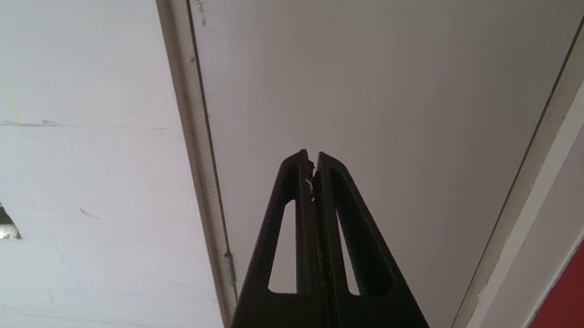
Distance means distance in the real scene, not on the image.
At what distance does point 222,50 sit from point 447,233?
0.469m

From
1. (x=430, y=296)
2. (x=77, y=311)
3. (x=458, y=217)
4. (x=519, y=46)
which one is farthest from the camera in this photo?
(x=77, y=311)

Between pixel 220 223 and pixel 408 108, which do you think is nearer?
pixel 408 108

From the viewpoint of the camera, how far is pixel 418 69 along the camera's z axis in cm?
56.6

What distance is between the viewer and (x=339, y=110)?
0.613 meters

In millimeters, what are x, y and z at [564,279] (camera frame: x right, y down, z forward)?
(450, 192, 711)

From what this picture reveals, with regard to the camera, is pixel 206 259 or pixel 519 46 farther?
pixel 206 259

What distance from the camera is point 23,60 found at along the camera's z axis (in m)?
0.597

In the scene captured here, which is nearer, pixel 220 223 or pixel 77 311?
pixel 220 223

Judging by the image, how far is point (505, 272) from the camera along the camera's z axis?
27.87 inches

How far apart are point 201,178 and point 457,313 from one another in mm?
568

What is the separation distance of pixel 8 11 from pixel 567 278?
0.925 meters

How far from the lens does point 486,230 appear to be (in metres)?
0.705

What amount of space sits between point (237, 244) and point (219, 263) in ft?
0.231

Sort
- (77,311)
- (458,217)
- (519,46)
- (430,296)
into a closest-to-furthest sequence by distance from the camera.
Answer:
(519,46), (458,217), (430,296), (77,311)

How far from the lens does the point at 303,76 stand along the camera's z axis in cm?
59.0

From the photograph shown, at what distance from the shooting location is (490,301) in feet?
2.512

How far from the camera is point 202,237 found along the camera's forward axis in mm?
774

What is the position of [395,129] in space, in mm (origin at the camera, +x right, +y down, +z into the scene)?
(147, -49, 621)

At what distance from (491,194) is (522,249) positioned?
0.101 m

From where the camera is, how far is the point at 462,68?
55.9cm

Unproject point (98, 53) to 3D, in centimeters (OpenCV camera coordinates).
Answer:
(-26.6, -15.2, 57.8)

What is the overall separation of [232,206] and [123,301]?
411 mm
